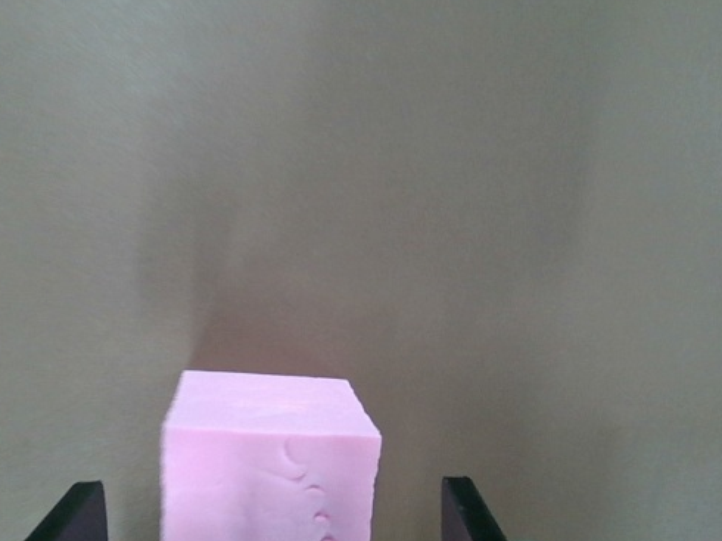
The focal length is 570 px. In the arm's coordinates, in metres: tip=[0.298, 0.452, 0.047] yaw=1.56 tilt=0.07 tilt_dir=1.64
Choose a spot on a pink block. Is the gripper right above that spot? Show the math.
Pink block: pixel (267, 515)
Going straight down, the gripper lands at: (274, 488)
Gap right in the picture: about -0.002 m
Gap up in the picture: about 0.000 m
Picture right, in the arm's axes = (cos(yaw), sin(yaw)) = (cos(1.56), sin(1.56)) = (0.011, 1.000)
Picture up, in the arm's axes = (-sin(yaw), cos(yaw)) = (-1.000, 0.011)
Move = gap right * picture right + gap up * picture up = -0.002 * (0.011, 1.000) + 0.000 * (-1.000, 0.011) = (0.000, -0.002) m
New position = tip + move = (0.298, 0.452) + (0.000, -0.002) = (0.298, 0.450) m
Distance to move = sqrt(0.000^2 + (-0.002)^2) = 0.002 m
Lined up (within 0.02 m)? 0.002 < 0.02, so yes
